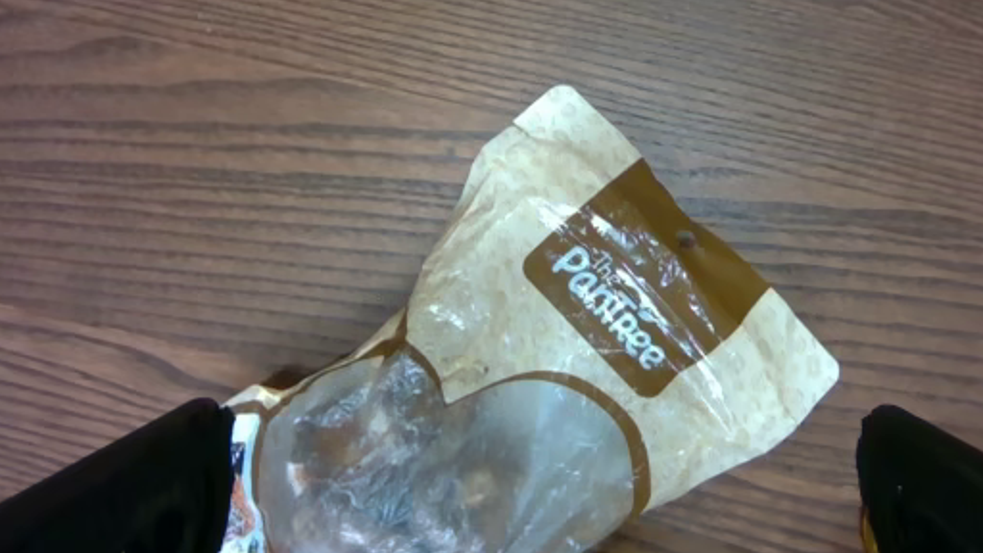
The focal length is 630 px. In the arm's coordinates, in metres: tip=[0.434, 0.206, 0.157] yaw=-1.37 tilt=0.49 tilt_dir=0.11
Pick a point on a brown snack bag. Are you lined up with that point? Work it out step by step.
Brown snack bag: at (594, 365)
Spot straight below the gripper: (545, 324)
Error right in the image ≈ 0.017 m
Error up in the image ≈ -0.015 m
Image right, in the arm's axes = (cos(yaw), sin(yaw)) = (cos(-1.37), sin(-1.37)) = (0.199, -0.980)
Image up, in the arm's axes = (-sin(yaw), cos(yaw)) = (0.980, 0.199)
Move = error right · image right + error up · image up = 0.017 · (0.199, -0.980) + (-0.015) · (0.980, 0.199) = (-0.011, -0.020) m
Target = tip + move = (0.434, 0.206) + (-0.011, -0.020) = (0.423, 0.186) m
Distance to move = √((-0.011)² + (-0.020)²) = 0.023 m
Lined up (within 0.02 m)? 0.023 ≥ 0.02, so no
